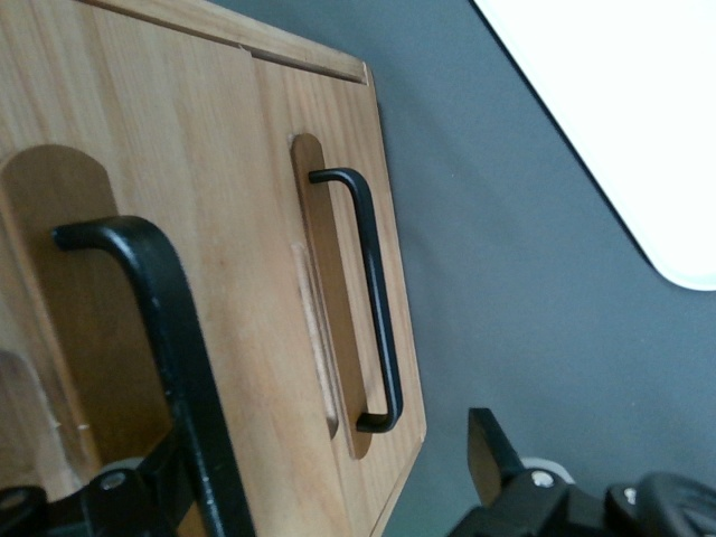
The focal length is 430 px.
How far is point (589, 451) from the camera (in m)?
0.367
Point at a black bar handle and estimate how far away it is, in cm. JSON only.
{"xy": [148, 257], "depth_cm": 10.9}
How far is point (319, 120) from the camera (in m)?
0.268
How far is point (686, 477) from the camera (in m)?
0.339
